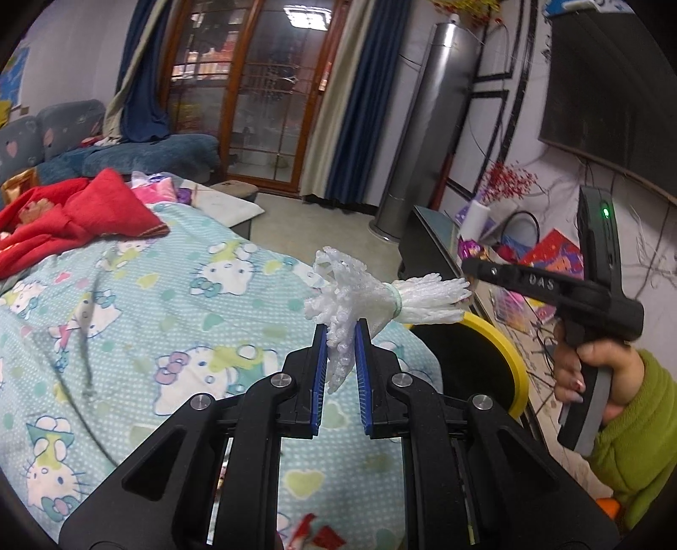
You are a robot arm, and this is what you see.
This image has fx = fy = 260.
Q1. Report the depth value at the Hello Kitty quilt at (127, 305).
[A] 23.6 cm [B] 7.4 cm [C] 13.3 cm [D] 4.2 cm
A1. A

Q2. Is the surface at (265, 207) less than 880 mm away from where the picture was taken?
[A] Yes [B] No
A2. B

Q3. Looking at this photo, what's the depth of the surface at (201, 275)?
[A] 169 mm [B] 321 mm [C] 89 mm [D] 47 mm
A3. B

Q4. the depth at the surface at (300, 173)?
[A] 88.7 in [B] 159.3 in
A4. A

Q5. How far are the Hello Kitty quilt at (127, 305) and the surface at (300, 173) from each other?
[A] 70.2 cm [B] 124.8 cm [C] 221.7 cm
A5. C

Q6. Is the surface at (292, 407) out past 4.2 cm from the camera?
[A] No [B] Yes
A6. B

